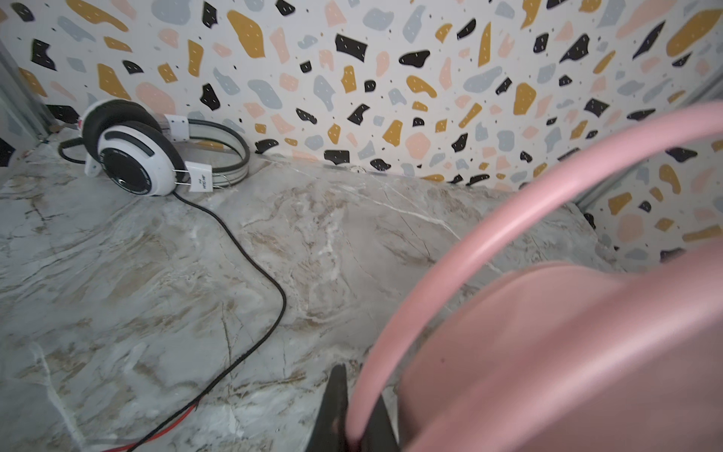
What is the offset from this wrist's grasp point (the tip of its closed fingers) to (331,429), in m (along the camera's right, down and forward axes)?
(-0.006, -0.005, -0.029)

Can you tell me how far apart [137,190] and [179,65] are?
8.14 inches

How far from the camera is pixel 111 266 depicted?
1.076 feet

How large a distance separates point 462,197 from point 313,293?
40.0cm

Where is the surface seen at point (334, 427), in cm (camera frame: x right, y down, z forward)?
(-0.6, 4.6, 6.6)

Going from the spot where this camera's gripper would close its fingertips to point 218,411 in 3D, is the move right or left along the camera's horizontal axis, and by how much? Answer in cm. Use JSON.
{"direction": "left", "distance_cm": 14.5}

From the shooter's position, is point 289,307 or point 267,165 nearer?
point 289,307

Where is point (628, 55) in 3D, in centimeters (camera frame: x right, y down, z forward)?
(47.2, -29.6, 44.1)

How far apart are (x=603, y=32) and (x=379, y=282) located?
1.735ft

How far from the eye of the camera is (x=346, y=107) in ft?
1.588

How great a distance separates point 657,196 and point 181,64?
0.969 metres

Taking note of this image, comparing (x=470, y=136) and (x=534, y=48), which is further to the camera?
(x=470, y=136)

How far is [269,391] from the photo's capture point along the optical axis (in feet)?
0.939

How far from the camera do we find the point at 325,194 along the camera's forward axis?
1.593ft

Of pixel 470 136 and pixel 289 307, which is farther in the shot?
pixel 470 136

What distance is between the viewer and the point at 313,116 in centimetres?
49.2

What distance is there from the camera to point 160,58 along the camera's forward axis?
404 mm

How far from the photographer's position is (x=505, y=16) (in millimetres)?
393

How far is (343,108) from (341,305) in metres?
0.345

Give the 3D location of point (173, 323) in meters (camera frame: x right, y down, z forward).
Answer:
(-0.221, 0.096, 0.305)

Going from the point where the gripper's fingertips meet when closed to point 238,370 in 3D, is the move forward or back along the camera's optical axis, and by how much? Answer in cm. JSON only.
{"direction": "forward", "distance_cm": 19.8}

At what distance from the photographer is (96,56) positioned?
15.65 inches

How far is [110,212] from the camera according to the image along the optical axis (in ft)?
1.218

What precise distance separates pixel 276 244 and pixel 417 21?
1.285ft

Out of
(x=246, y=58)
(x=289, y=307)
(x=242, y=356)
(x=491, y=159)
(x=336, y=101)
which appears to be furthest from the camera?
(x=491, y=159)

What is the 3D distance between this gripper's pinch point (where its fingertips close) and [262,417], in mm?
241

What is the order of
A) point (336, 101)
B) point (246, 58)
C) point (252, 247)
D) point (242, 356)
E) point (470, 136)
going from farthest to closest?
point (470, 136) > point (336, 101) > point (246, 58) > point (252, 247) > point (242, 356)
